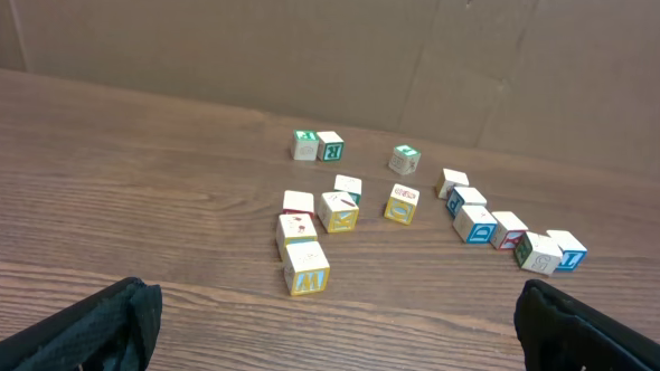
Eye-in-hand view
Question: Which direction, left or right, would the blue-lettered cube at pixel (571, 246) need to go to end up on the other side of the pale wooden cube at pixel (307, 268) as seen by the camera?
Answer: left

Question: From the camera, which is not to the left of the other, the blue-lettered cube at pixel (571, 246) or the pale wooden cube at pixel (307, 268)?
Answer: the blue-lettered cube

